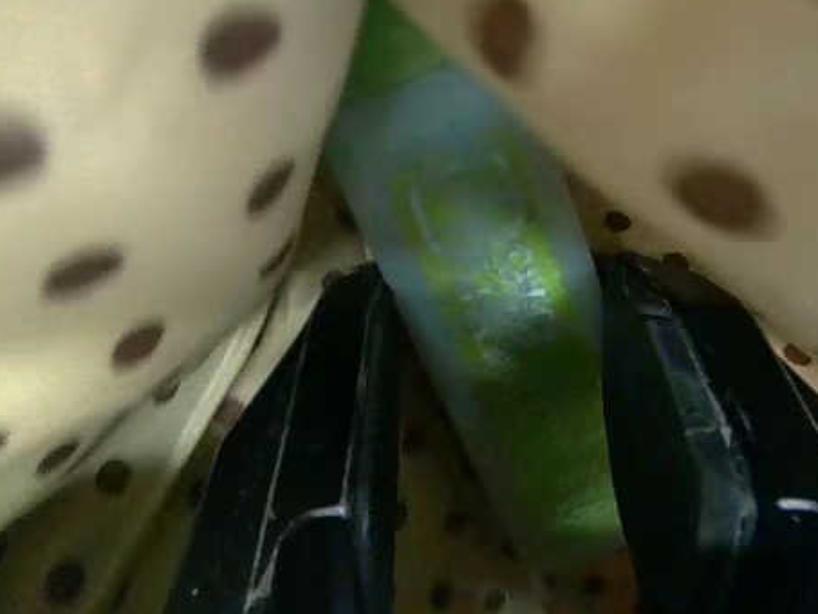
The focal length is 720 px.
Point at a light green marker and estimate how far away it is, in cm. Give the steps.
Pixel: (477, 268)
Endpoints: (400, 315), (581, 227)
Size in the image = sqrt((581 - 400)^2 + (315 - 227)^2) = 201 px
Real size ≈ 2.4 cm
Distance from the camera = focal length * real size / size in the image = 720 * 2.4 / 201 = 8.6 cm
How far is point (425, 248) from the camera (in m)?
0.085
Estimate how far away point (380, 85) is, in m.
0.080
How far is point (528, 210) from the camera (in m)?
0.084
